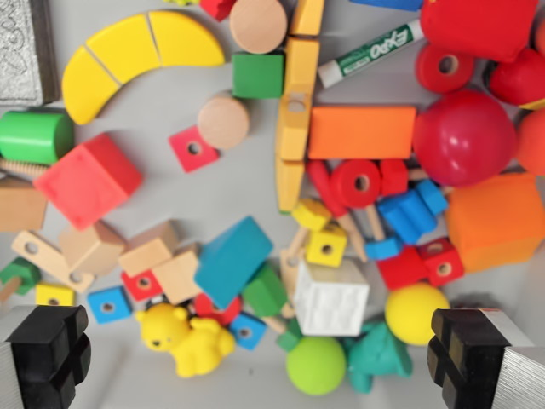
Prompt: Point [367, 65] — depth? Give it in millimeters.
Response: 365 millimeters

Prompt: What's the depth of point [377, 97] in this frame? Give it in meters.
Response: 0.391 meters

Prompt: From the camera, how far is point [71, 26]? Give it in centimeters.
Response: 36.1 centimeters

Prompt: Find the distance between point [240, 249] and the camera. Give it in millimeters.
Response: 411 millimeters

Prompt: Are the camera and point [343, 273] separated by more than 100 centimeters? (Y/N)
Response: N

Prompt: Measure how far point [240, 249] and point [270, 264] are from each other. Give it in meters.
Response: 0.044 meters

